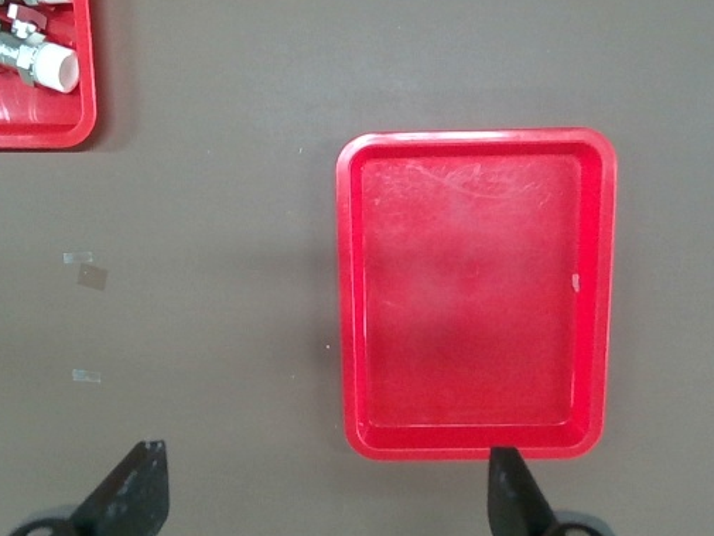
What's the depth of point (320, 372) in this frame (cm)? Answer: Depth: 58.5 cm.
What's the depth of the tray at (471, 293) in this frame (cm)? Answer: Depth: 55.8 cm.
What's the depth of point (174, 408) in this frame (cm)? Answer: Depth: 60.3 cm.
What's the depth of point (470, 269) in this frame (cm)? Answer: Depth: 55.4 cm.
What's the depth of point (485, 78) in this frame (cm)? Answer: Depth: 52.0 cm.
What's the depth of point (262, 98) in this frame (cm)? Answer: Depth: 53.6 cm.
